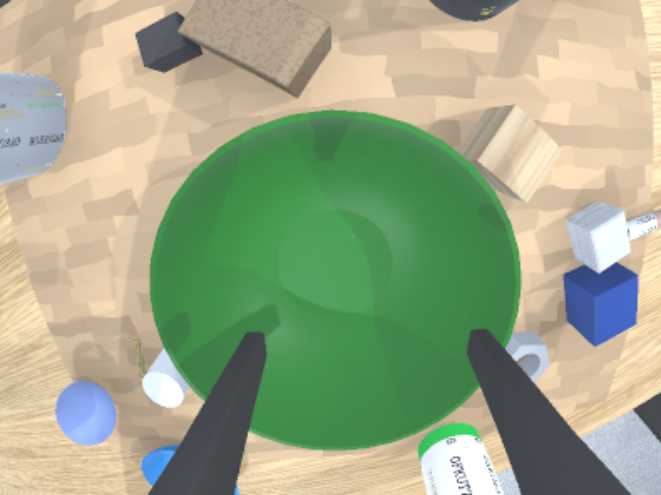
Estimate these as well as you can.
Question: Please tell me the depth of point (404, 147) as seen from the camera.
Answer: I'd estimate 162 mm.

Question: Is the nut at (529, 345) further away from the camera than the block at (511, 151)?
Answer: yes

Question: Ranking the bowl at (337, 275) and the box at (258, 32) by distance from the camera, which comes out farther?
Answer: That would be the bowl.

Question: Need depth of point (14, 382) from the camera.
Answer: I'd say 272 mm.

